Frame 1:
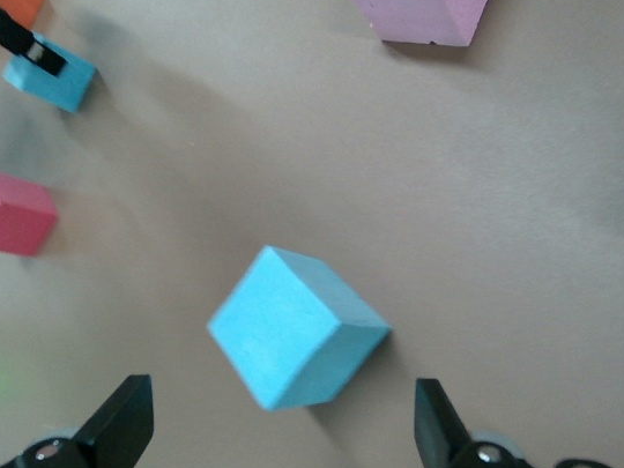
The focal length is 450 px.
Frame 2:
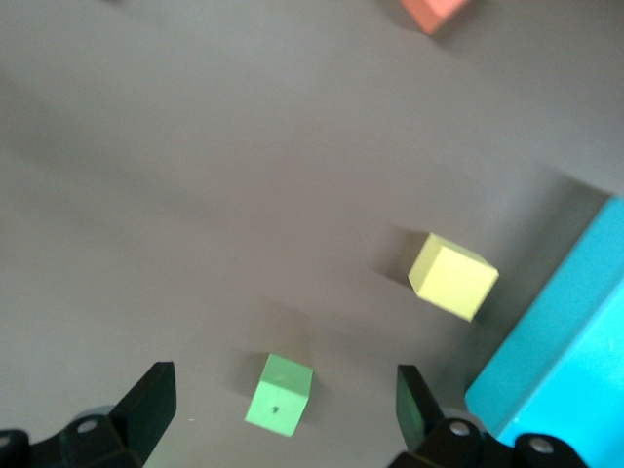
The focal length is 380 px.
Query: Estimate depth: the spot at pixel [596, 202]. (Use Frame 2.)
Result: Looks like 41.1 centimetres.
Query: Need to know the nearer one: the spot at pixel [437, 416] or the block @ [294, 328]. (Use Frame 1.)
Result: The spot at pixel [437, 416], I think.
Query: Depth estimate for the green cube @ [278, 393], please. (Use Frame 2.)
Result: Its depth is about 43.6 centimetres.
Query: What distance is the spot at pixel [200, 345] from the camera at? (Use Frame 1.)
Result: Roughly 33.7 centimetres.
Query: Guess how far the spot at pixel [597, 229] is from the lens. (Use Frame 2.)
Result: About 39.8 centimetres.
